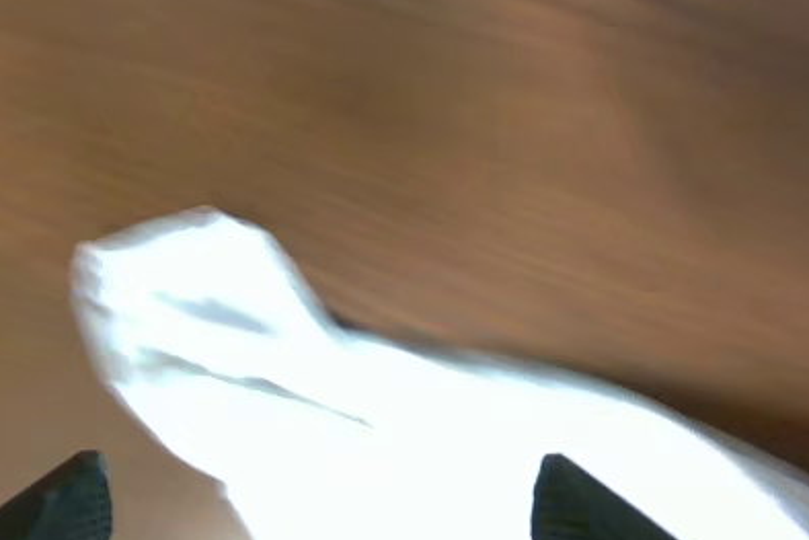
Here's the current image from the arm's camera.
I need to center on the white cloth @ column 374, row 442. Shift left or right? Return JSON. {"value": "right"}
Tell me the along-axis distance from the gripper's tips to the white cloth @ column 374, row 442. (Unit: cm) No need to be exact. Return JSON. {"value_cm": 19}
